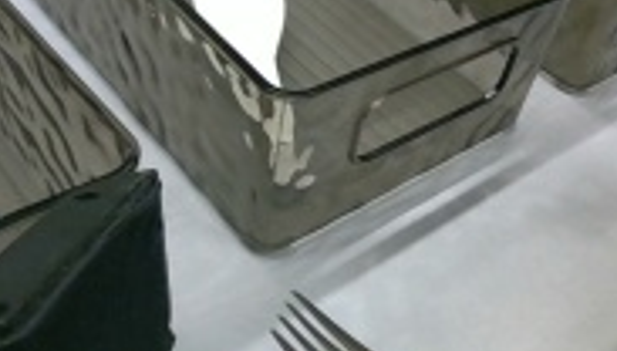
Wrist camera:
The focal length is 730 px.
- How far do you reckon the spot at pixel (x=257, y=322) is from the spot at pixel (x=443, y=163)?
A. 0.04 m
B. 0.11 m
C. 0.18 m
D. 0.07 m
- B
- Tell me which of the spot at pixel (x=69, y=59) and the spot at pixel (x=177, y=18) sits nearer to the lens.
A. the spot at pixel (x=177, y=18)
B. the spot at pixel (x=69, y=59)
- A
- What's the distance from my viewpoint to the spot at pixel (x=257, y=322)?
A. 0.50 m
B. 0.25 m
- B
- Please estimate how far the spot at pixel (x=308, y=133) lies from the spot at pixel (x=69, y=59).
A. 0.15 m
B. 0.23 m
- A
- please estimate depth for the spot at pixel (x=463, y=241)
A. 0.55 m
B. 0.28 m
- B
